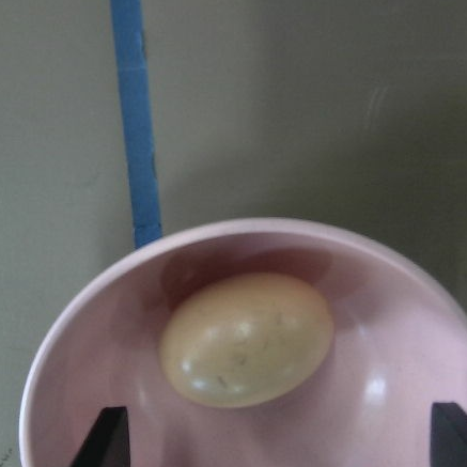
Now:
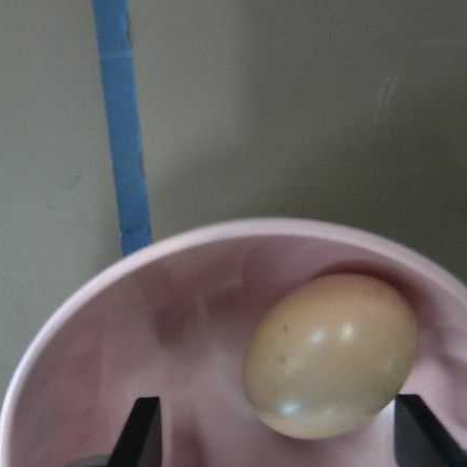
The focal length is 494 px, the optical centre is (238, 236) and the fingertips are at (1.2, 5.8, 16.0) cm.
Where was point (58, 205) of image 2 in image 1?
[77, 202]
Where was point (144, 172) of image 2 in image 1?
[156, 173]
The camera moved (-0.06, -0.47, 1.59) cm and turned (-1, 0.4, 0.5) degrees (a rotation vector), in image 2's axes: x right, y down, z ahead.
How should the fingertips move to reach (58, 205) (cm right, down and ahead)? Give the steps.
Match in image 1: (77, 202)
Lens distortion: small
Without the rotation = (77, 202) rotated by (1, -0.4, -0.5) degrees = (73, 195)
Disparity in x = 73 - 58 = 15 px
Pixels from centre = 73 - 238 = -165 px
Depth = (focal length * move right - pixels from centre * move ahead) / disparity = (494 * (-0.06) - (-165) * 1.59) / 15 = (-29.64 - (-262.35)) / 15 = 232.71 / 15 = 15.5 cm
Right of the camera = (x - centre x) * depth / focal length = (58 - 238) * 15.5 / 494 = -5.6 cm
Down from the camera = (y - centre y) * depth / focal length = (205 - 236) * 15.5 / 494 = -1.0 cm
From the fingertips = (right, down, depth) - fingertips = (-5.6, -1.0, 15.5) - (1.2, 5.8, 16.0) = (-6.8, -6.8, -0.5) cm
Between the fingers? no
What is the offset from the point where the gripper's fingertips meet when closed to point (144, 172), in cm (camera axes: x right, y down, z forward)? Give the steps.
Match in image 1: (156, 173)
Lens distortion: small
Without the rotation = (156, 173) rotated by (1, -0.4, -0.5) degrees = (152, 165)
Disparity in x = 152 - 144 = 8 px, too small to triangulate
Depth ~ 15.9 cm
Right of the camera = (x - centre x) * depth / focal length = (144 - 238) * 15.9 / 494 = -3.0 cm
Down from the camera = (y - centre y) * depth / focal length = (172 - 236) * 15.9 / 494 = -2.1 cm
From the fingertips = (right, down, depth) - fingertips = (-3.0, -2.1, 15.9) - (1.2, 5.8, 16.0) = (-4.2, -7.9, -0.1) cm
Between the fingers? no
